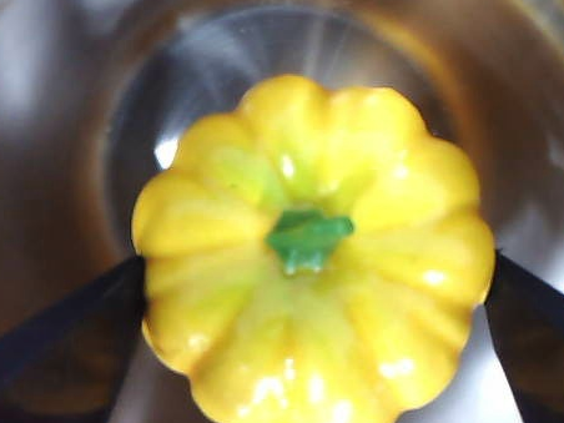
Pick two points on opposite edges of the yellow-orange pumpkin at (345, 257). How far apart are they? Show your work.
True size: about 6.4 cm
Endpoints: (145, 257), (493, 257)
Size in pixels = 493 - 145 = 348 px
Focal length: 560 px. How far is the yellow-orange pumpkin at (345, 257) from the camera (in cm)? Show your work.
Depth = focal length * true size / size in pixels = 560 * 6.4 / 348 = 10.3 cm
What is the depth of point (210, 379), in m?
0.094
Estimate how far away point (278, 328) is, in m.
0.095
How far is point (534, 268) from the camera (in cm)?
15.9
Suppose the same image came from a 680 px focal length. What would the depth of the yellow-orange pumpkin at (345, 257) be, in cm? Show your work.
Depth = focal length * true size / size in pixels = 680 * 6.4 / 348 = 12.5 cm
